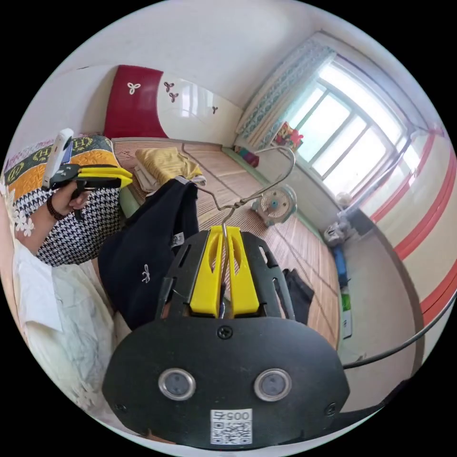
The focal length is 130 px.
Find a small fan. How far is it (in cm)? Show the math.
Position in the image: (276, 205)
Endpoints: (261, 218), (293, 189)
Size in the image = sqrt((293 - 261)^2 + (218 - 189)^2) = 43 px
Physical size ≈ 33.9 cm
Depth = focal length * physical size / size in the image = 130 * 33.9 / 43 = 102.5 cm
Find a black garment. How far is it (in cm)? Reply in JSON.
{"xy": [300, 294], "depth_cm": 68.9}
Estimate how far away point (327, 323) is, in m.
0.68
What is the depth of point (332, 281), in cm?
109.3
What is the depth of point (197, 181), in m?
0.82
